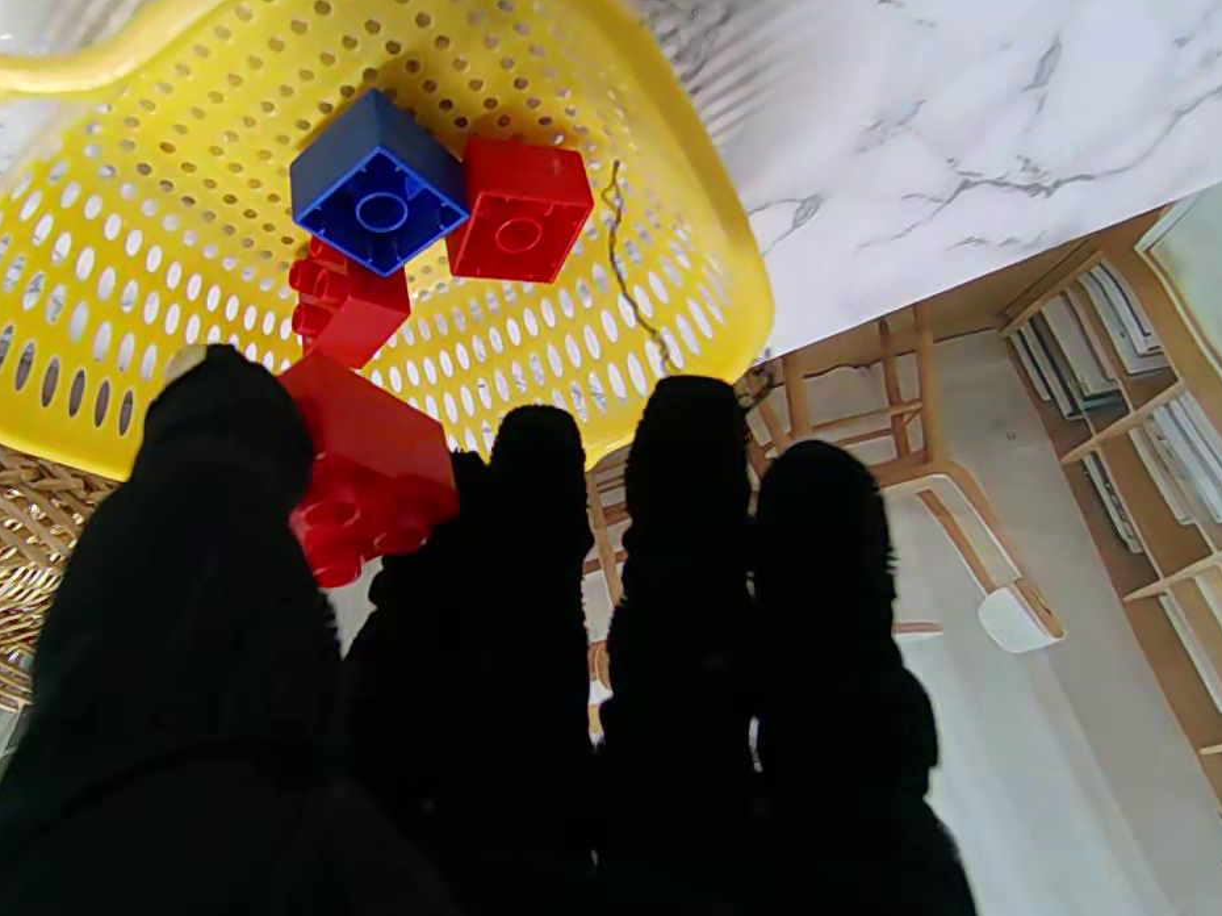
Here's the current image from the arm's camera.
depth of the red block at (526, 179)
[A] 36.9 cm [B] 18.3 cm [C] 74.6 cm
B
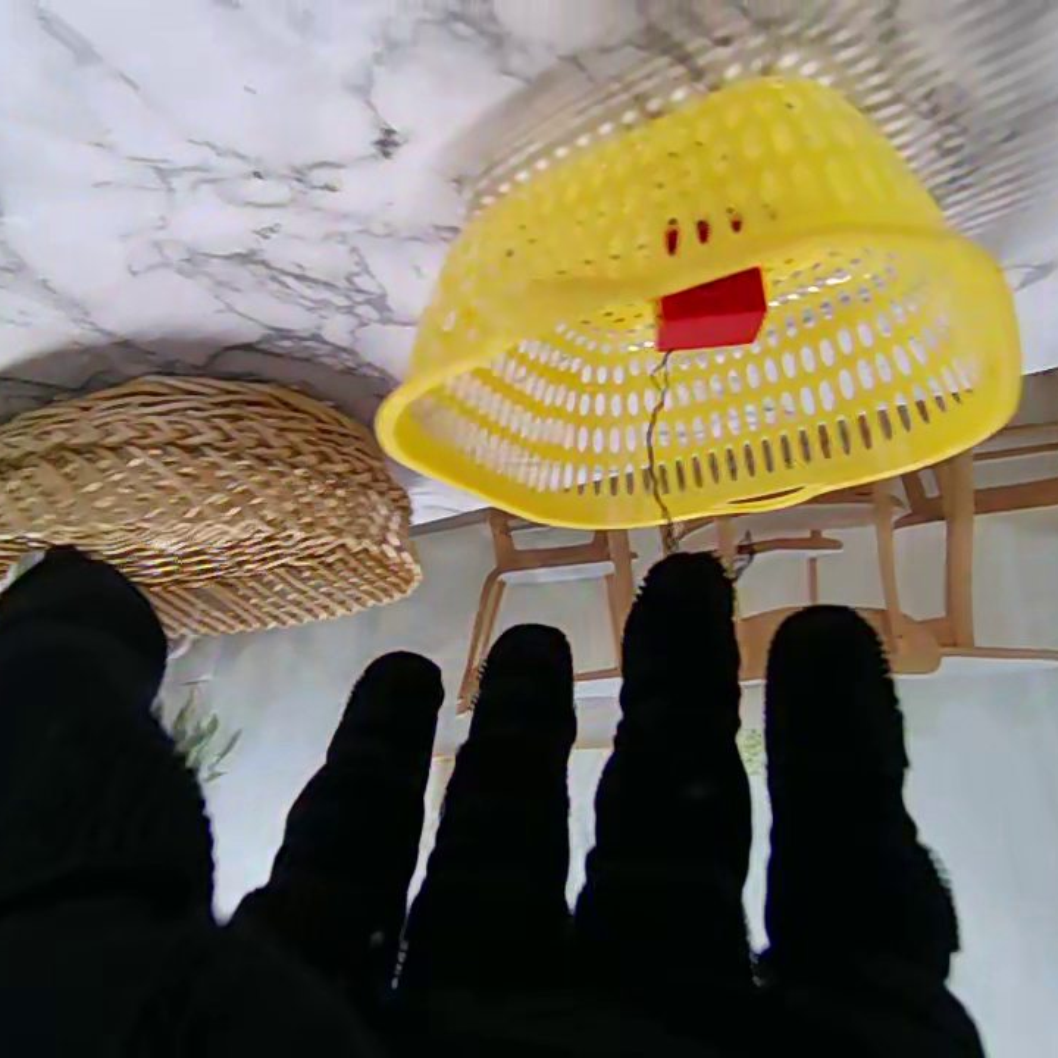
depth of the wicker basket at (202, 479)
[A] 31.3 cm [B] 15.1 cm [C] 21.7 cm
A
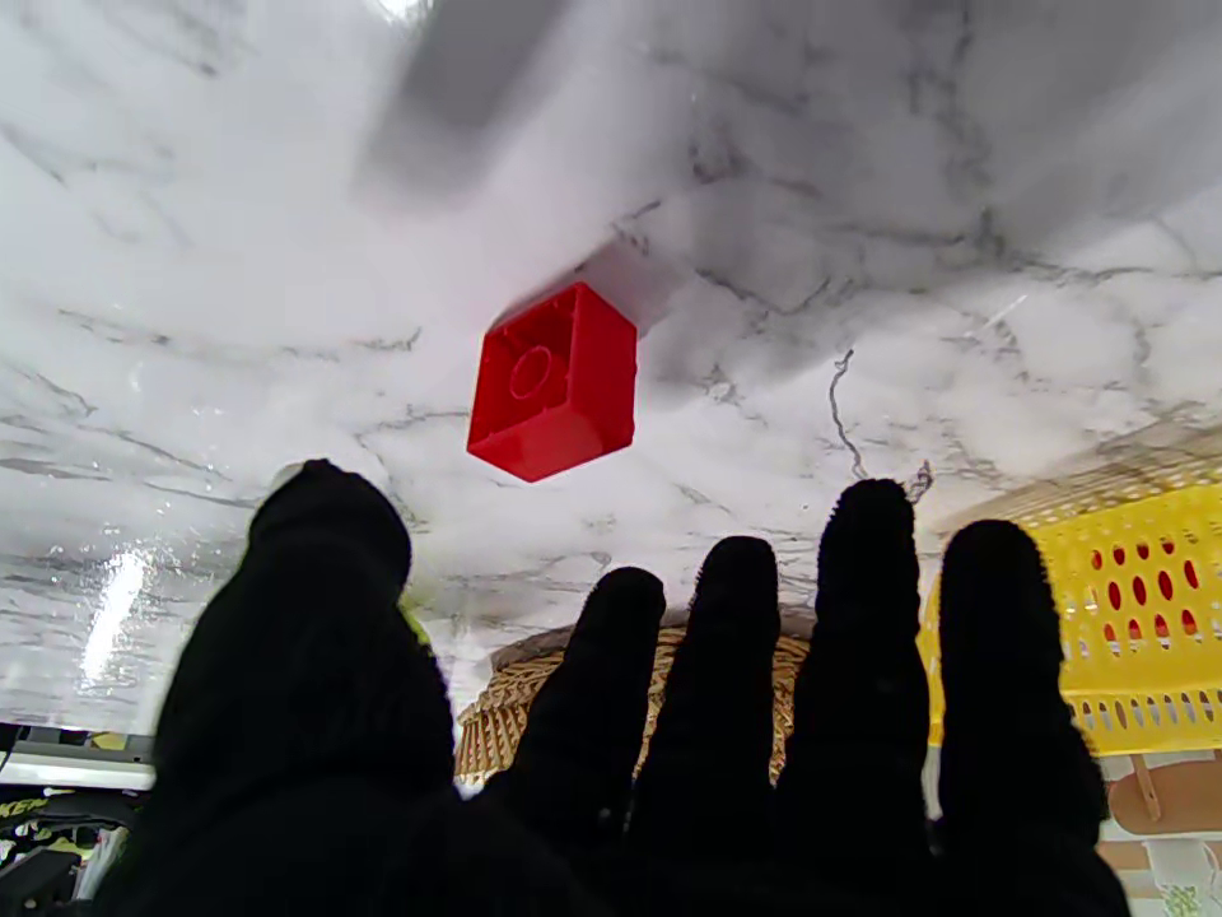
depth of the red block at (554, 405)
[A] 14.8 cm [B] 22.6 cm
A
